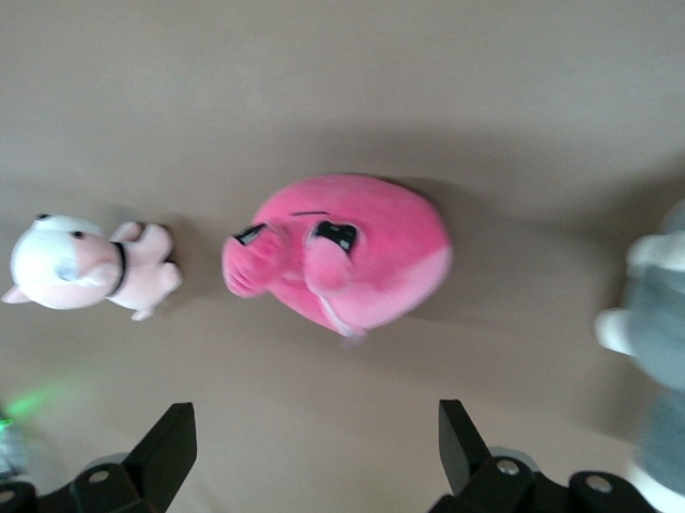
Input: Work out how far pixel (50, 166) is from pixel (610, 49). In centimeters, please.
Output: 74.8
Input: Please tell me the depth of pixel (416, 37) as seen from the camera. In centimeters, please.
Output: 38.1
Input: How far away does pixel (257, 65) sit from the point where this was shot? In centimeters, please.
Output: 45.4
